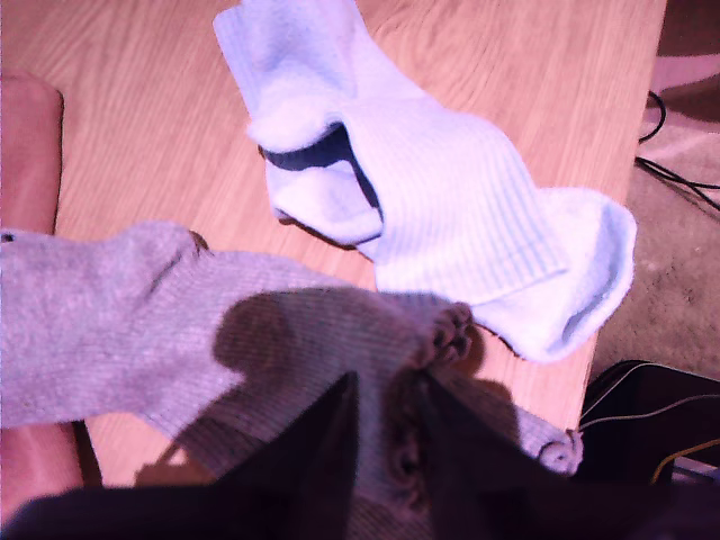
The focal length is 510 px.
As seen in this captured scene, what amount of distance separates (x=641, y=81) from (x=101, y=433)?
0.881ft

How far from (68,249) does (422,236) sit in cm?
13.7

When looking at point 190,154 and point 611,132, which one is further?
point 190,154

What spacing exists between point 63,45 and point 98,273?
6.75 inches

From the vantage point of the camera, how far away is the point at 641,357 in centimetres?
90.0

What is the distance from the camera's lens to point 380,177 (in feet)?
0.552

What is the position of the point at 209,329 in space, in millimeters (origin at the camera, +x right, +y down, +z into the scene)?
(-56, 19, 182)

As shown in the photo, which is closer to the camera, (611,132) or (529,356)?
(529,356)

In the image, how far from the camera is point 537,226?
186mm

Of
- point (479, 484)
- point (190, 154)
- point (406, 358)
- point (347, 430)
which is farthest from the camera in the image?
point (190, 154)

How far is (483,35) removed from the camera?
24.4 cm

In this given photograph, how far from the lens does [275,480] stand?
7.2 centimetres

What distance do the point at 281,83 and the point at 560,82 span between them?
0.411ft

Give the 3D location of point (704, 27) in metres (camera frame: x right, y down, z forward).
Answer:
(0.747, -0.551, 1.123)

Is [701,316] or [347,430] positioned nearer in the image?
[347,430]

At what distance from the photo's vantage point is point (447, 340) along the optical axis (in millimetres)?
138

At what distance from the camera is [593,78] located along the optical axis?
226 millimetres

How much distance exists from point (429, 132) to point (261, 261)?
0.081m

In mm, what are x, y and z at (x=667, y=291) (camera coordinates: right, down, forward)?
(545, 29, 931)

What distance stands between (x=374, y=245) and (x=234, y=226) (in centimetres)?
6.8

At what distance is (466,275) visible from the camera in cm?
18.6

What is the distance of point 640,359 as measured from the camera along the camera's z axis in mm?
899

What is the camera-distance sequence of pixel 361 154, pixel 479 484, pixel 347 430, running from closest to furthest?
pixel 479 484, pixel 347 430, pixel 361 154
